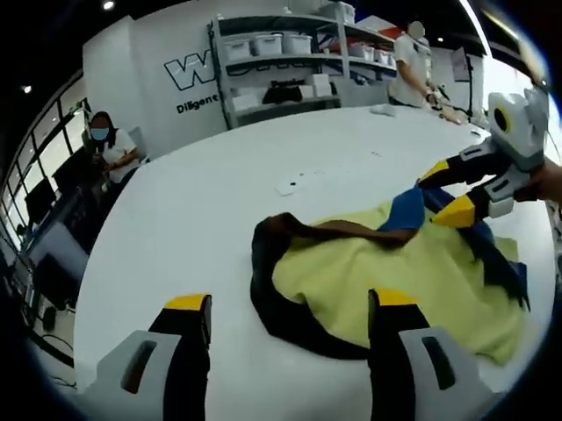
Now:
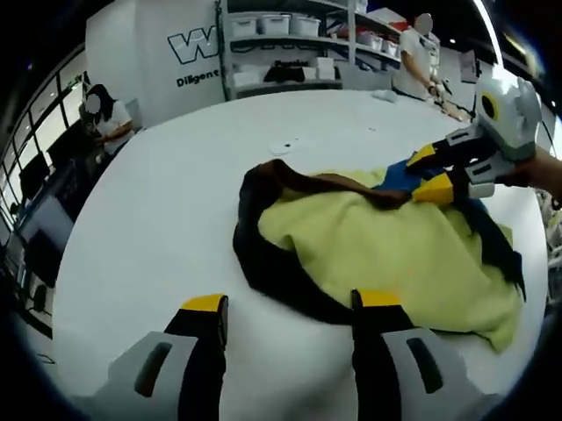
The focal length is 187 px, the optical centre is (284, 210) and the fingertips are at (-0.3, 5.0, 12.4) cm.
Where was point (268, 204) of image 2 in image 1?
[280, 255]
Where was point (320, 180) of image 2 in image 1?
[328, 229]
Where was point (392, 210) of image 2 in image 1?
[397, 249]
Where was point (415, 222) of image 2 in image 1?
[419, 258]
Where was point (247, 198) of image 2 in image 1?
[259, 251]
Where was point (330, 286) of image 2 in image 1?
[340, 329]
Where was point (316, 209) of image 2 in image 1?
[326, 259]
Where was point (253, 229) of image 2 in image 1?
[268, 283]
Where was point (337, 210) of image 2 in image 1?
[346, 258]
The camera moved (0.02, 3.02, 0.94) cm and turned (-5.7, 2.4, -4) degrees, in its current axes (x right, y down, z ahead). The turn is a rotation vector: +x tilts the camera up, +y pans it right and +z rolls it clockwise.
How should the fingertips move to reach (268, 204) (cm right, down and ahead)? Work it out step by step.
Match in image 1: (280, 255)
Lens distortion: small
With the camera's turn undone = (280, 255) rotated by (5.7, -2.4, 4) degrees = (270, 235)
Parallax in y = 235 - 204 = 31 px
Pixels from centre = 235 - 210 = 25 px
Depth = (focal length * move down - pixels from centre * move ahead) / parallax = (187 * 3.02 - 25 * 0.94) / 31 = (564.74 - 23.5) / 31 = 541.24 / 31 = 17.5 cm
Right of the camera = (x - centre x) * depth / focal length = (268 - 284) * 17.5 / 187 = -1.5 cm
Down from the camera = (y - centre y) * depth / focal length = (204 - 210) * 17.5 / 187 = -0.6 cm
From the fingertips = (right, down, depth) - fingertips = (-1.5, -0.6, 17.5) - (-0.3, 5.0, 12.4) = (-1.2, -5.6, 5.1) cm
Between the fingers? no
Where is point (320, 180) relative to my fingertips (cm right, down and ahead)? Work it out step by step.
Match in image 1: (328, 229)
Lens distortion: small
With the camera's turn undone = (328, 229) rotated by (5.7, -2.4, 4) degrees = (319, 213)
Parallax in y = 213 - 180 = 33 px
Pixels from centre = 213 - 210 = 3 px
Depth = (focal length * move down - pixels from centre * move ahead) / parallax = (187 * 3.02 - 3 * 0.94) / 33 = (564.74 - 2.82) / 33 = 561.92 / 33 = 17.0 cm
Right of the camera ~ 3.3 cm
Down from the camera ~ -2.9 cm
From the fingertips = (right, down, depth) - fingertips = (3.3, -2.9, 17.0) - (-0.3, 5.0, 12.4) = (3.6, -7.9, 4.6) cm
Between the fingers? no
